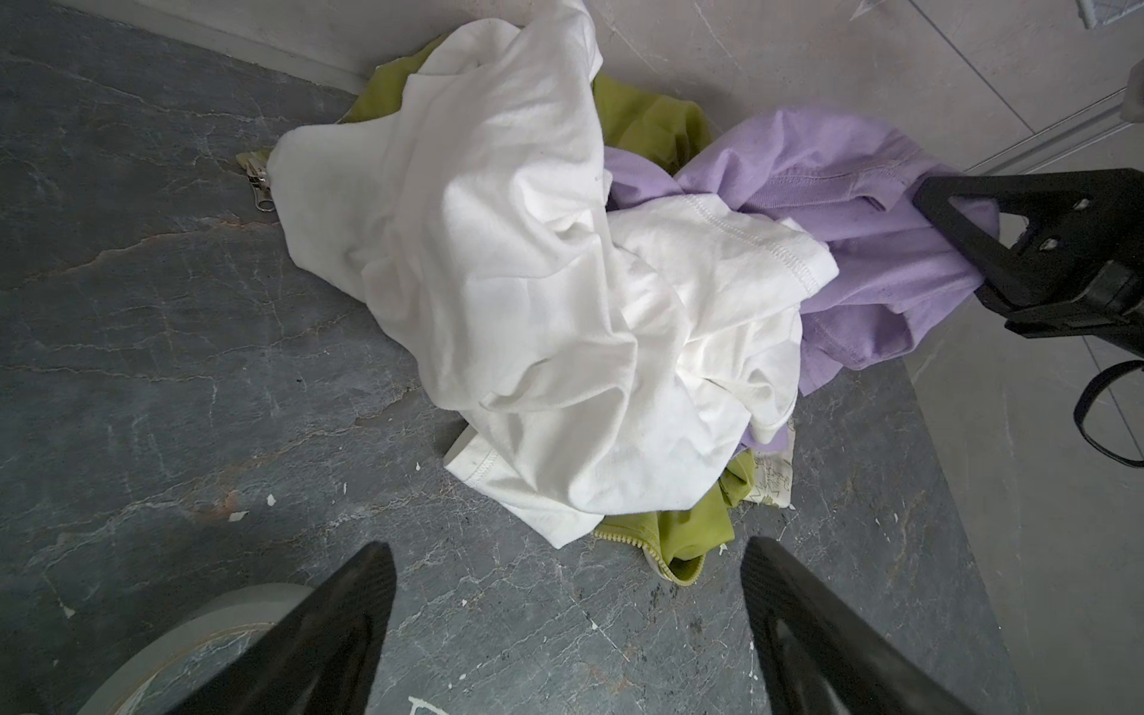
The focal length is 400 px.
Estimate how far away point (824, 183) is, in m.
0.25
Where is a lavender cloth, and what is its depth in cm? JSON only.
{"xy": [820, 167], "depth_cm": 25.4}
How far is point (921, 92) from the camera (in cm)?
46.7
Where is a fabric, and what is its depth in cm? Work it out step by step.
Position in the image: (574, 331)
Edge pixels: (402, 98), (727, 458)
Apparent span = √((727 − 402)² + (458 − 98)²) = 485 px
True span ≈ 27.1 cm
Depth = focal length × true span / apparent span = 400 × 27.1 / 485 = 22.4 cm
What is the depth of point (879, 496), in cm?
49.8
